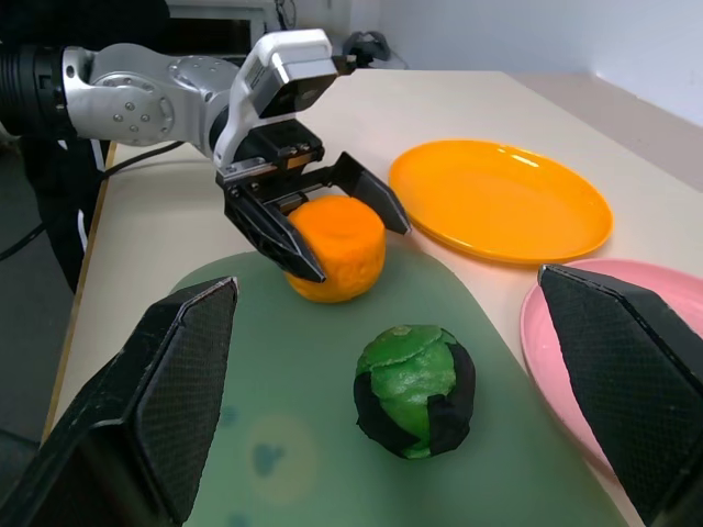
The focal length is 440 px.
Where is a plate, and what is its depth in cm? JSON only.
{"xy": [491, 200], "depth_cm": 42.4}
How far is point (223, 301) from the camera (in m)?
0.091
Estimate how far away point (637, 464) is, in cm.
6.9
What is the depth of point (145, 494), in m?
0.062
